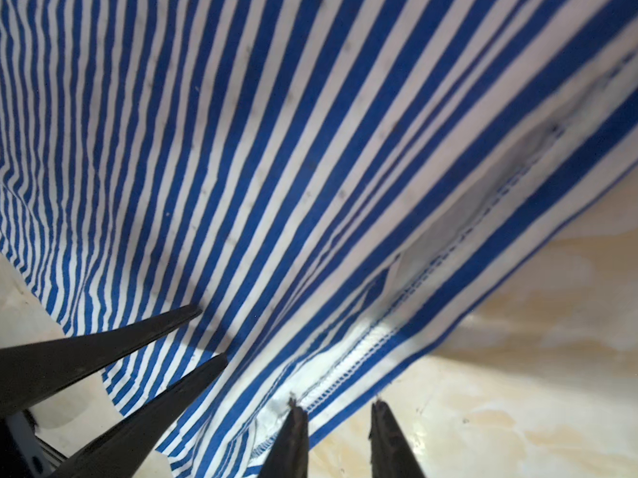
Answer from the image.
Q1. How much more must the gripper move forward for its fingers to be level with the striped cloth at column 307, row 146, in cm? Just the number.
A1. 4.1

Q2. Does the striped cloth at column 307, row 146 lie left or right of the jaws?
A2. left

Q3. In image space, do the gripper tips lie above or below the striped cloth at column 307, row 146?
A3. below

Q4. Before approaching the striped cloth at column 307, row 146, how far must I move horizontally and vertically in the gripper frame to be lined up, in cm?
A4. left 1.1, up 6.8

